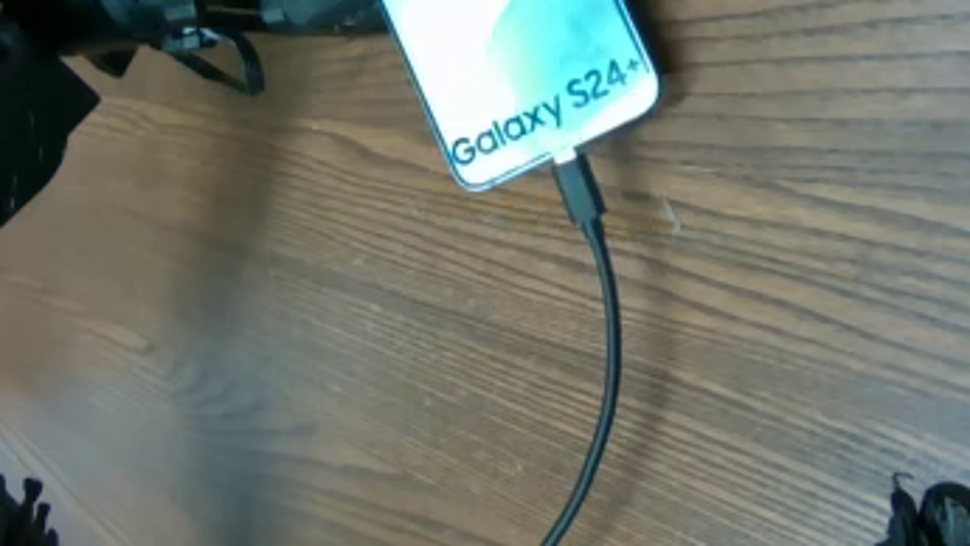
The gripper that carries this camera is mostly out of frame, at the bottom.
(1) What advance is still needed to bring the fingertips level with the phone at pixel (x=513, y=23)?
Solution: about 8.2 in
